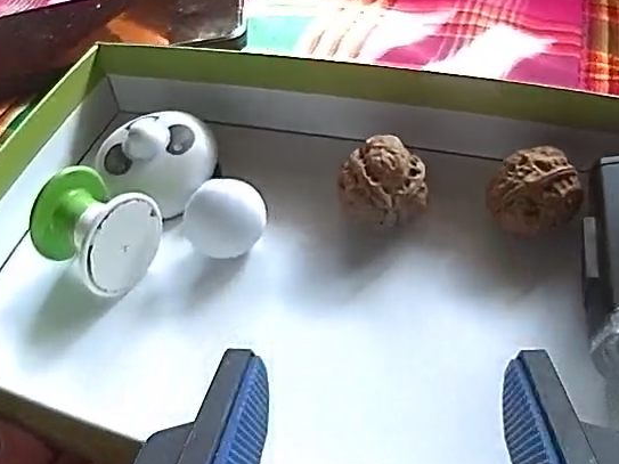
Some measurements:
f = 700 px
<question>Would pushing the white knob away from the green-and-white spool send it rightward in this image?</question>
<answer>yes</answer>
<question>In a copy of this image mirrored left-to-right, is the white knob to the right or left of the green-and-white spool?</question>
<answer>left</answer>
<question>Sweeping your gaze down the frame from its upper edge, which would you notice first, the green-and-white spool or the panda-faced ball?</question>
<answer>the panda-faced ball</answer>
